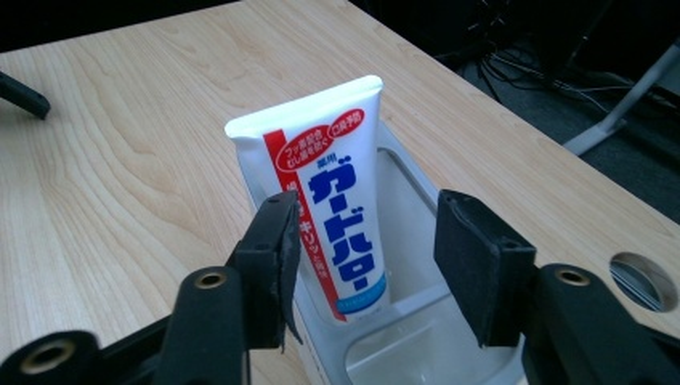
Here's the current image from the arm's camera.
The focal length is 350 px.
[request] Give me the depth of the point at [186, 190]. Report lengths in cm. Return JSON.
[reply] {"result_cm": 28.4}
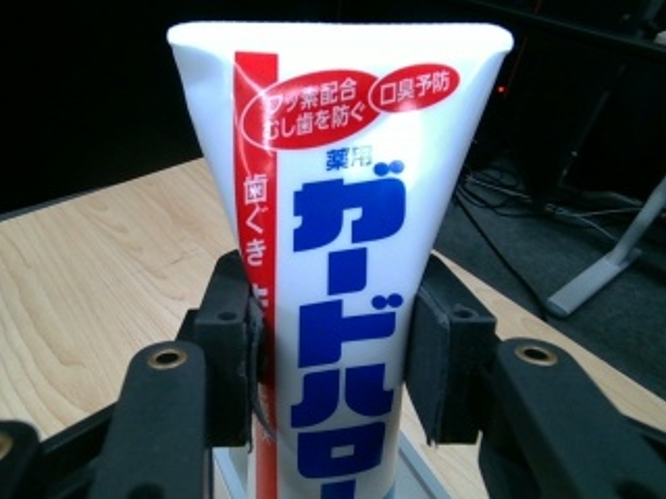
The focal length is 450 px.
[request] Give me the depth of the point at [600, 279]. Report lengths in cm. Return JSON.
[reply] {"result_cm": 153.7}
